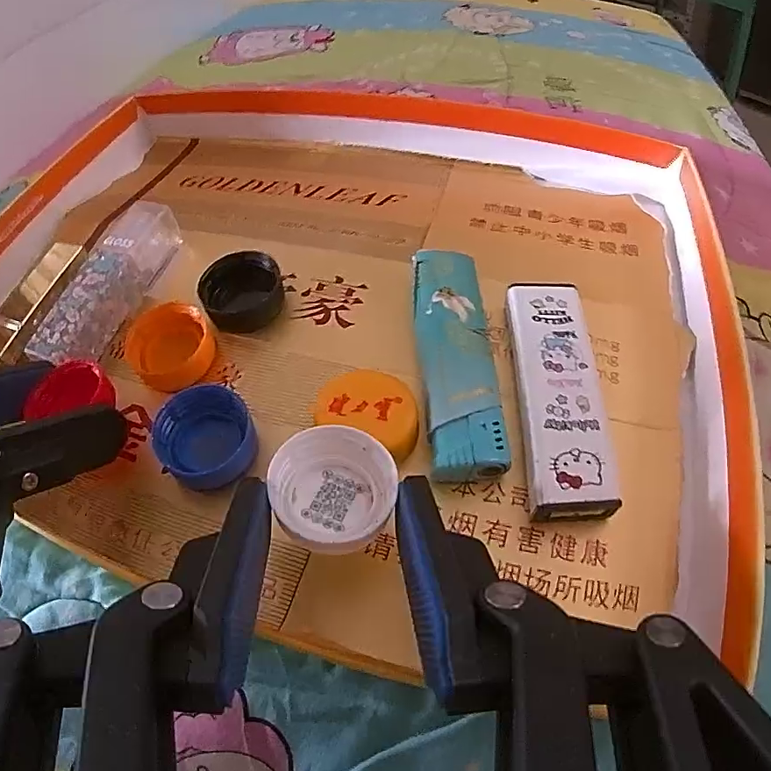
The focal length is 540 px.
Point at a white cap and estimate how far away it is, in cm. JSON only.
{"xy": [333, 500], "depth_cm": 12.7}
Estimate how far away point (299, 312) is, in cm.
19.1
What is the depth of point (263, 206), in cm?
23.7
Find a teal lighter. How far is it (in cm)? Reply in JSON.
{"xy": [456, 355], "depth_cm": 15.9}
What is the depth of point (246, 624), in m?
0.085
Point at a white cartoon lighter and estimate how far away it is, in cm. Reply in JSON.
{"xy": [561, 390], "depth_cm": 14.7}
